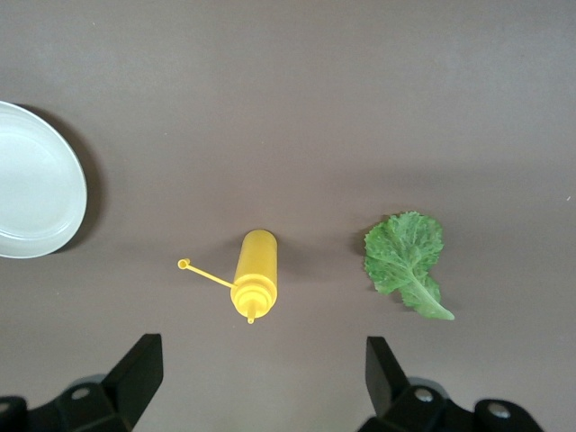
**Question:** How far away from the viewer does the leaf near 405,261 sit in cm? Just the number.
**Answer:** 47.1

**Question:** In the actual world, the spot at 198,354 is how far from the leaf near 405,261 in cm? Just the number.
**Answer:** 34.2

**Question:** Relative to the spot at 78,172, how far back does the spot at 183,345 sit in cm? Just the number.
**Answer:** 10.2

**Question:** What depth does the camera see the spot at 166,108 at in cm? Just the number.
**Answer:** 42.6

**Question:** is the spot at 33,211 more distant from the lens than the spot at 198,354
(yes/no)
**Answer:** No.

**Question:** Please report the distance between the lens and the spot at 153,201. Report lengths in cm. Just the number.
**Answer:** 46.1

